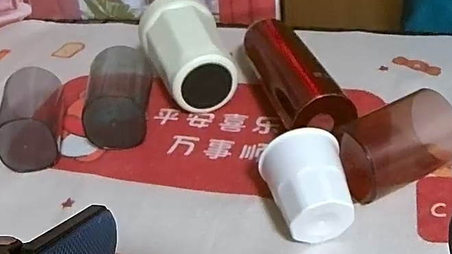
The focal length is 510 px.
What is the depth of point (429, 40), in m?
0.640
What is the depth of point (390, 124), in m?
0.386
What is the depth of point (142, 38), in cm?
55.9
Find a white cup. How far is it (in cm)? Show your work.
Pixel: (300, 164)
Endpoints: (292, 130), (319, 242)
Apparent size = sqrt((319 - 292)^2 + (242 - 130)^2) = 115 px
Physical size ≈ 8.4 cm
Depth = focal length * physical size / apparent size = 510 * 8.4 / 115 = 37.3 cm
